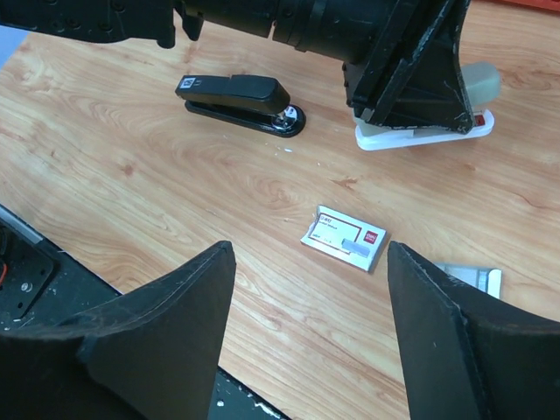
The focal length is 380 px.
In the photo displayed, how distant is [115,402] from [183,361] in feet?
0.095

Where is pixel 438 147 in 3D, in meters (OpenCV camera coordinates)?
(0.148, -0.058, 0.337)

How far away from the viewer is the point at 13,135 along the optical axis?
0.551m

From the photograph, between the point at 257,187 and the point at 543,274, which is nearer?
the point at 543,274

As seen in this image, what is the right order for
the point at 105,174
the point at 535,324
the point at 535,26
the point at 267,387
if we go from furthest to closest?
the point at 105,174, the point at 535,26, the point at 267,387, the point at 535,324

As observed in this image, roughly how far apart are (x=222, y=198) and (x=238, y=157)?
4.7 centimetres

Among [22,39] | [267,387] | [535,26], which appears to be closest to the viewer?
[267,387]

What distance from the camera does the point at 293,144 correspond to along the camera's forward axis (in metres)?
0.392

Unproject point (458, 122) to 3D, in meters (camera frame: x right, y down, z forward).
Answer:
(0.127, -0.062, 0.256)

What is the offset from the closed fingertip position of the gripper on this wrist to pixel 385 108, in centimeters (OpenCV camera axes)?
(6.0, -8.0, 8.0)

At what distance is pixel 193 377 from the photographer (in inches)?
4.08

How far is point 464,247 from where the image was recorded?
302 mm

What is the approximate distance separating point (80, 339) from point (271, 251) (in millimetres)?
305

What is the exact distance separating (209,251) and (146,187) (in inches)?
13.08

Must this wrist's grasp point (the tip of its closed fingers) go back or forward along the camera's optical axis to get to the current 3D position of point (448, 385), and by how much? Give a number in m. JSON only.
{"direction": "back", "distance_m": 0.070}

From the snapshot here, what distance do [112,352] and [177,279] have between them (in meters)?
0.042

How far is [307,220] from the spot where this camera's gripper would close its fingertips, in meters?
0.211

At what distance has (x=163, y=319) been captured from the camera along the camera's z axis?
84 mm

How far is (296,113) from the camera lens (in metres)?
0.389

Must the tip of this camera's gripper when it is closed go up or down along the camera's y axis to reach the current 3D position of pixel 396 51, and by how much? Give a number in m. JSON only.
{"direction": "up", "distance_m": 0.107}

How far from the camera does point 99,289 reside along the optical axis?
411 mm

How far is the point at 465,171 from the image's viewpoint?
322 millimetres

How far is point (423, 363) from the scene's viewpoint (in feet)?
0.317

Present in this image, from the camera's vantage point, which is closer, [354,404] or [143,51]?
[354,404]

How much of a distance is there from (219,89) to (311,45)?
0.623 ft

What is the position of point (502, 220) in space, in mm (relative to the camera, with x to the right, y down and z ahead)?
(186, 9, 298)

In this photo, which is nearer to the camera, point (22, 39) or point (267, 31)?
point (267, 31)
